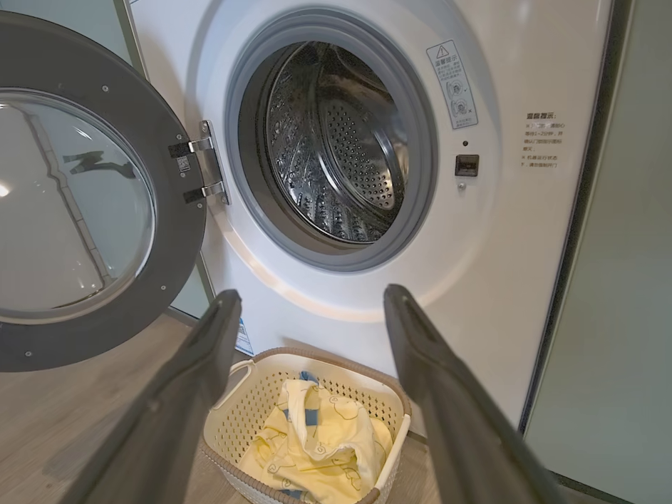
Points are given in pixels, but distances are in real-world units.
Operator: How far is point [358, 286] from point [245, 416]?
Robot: about 30.0 centimeters
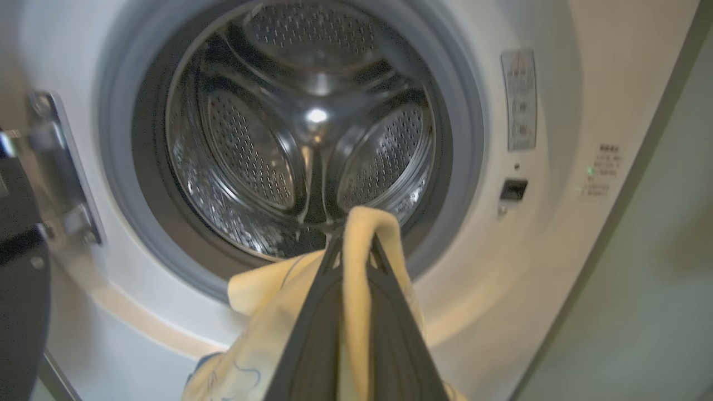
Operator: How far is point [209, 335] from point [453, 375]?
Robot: about 29.4 centimeters
